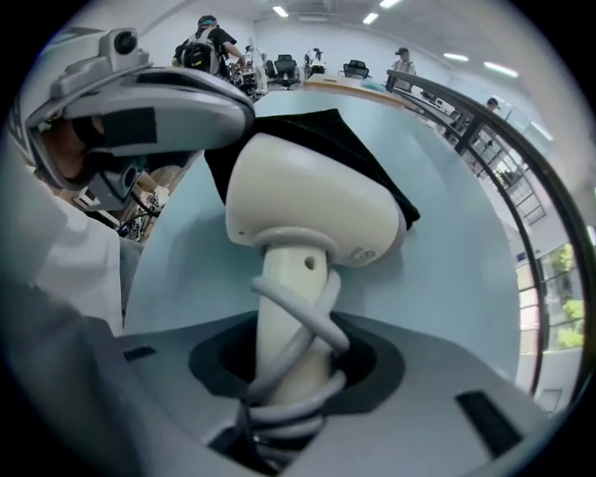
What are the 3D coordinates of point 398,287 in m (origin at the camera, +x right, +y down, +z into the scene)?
(0.109, 0.051, 0.132)

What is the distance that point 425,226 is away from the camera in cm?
16.8

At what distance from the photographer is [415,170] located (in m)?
0.230

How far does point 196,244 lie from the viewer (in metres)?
0.145

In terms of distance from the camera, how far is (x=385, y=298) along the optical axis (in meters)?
0.128

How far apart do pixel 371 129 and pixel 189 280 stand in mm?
496

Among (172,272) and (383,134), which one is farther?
(383,134)

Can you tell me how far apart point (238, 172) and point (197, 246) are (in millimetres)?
120

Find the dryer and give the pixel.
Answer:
[311,200]

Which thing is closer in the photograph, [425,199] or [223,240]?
[223,240]

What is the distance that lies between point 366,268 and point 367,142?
0.964ft

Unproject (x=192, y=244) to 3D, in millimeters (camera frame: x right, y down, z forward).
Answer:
(-128, 4, 145)

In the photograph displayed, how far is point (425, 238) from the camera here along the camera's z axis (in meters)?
0.159

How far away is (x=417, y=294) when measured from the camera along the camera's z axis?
0.421 feet

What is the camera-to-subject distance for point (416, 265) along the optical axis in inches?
5.63

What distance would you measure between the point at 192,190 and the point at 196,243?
0.319 feet

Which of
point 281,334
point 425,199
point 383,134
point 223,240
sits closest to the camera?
point 281,334

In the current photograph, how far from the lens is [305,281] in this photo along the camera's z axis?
75mm
